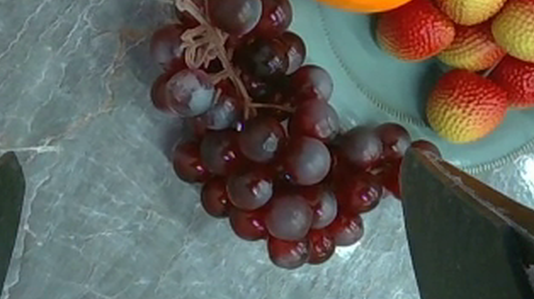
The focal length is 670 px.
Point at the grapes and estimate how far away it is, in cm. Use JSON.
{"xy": [259, 126], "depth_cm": 28.5}
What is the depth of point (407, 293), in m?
0.379
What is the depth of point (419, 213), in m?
0.138
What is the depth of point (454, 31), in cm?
34.0
